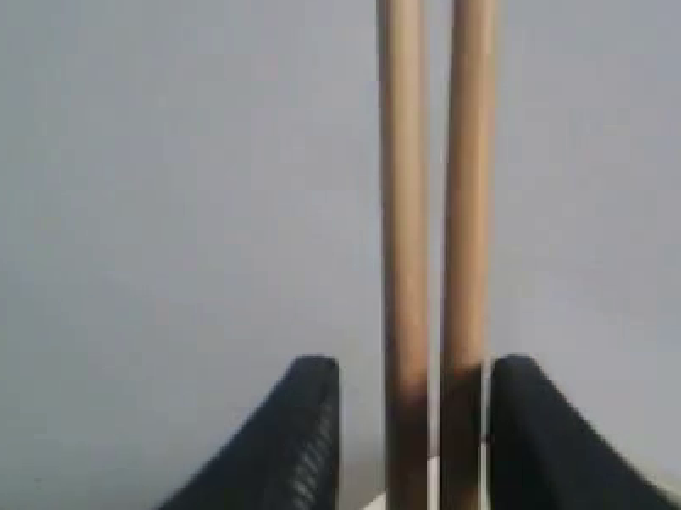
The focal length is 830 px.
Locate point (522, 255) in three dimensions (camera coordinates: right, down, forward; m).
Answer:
(0.066, 0.000, 0.301)

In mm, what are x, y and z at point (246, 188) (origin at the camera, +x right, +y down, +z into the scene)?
(-40, -28, 359)

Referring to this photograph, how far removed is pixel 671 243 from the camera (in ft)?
0.888

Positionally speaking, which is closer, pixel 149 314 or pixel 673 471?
pixel 673 471

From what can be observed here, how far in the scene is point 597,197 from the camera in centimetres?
27.7

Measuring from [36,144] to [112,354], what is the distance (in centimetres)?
11.2

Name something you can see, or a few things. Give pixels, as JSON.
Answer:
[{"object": "chopsticks", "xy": [405, 149]}]

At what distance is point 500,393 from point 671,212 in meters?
0.185

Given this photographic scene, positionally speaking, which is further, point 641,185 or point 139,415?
point 139,415

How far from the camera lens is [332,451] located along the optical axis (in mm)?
111

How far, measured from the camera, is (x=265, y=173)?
1.153 ft

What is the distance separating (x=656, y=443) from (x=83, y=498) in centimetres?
33.4

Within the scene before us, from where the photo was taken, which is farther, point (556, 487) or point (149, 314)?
point (149, 314)

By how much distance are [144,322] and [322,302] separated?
0.108 metres

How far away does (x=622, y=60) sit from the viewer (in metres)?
0.251

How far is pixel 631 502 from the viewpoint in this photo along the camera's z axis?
0.262ft

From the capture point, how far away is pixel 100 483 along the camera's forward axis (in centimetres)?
49.1

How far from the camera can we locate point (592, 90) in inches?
10.26
